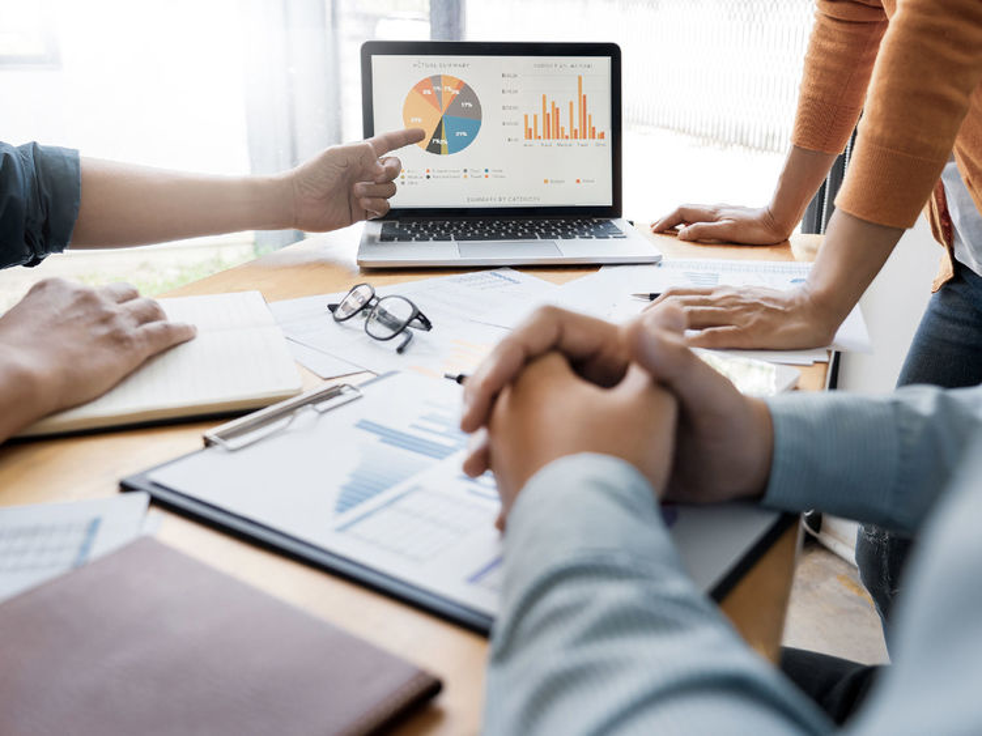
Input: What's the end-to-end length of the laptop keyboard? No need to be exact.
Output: I make the laptop keyboard about 0.25 metres.
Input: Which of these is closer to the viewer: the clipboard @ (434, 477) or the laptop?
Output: The closer one is the clipboard.
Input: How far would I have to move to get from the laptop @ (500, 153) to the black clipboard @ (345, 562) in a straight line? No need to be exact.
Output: Looks like 0.74 metres.
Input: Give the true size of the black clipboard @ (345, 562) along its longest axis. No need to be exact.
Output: Looks like 0.34 metres.
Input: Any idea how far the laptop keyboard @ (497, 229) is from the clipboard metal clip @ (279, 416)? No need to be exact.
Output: Approximately 0.54 metres.
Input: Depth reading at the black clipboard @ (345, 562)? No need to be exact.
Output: I'd say 0.65 metres.
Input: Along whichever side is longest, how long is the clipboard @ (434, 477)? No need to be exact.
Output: About 0.36 metres.
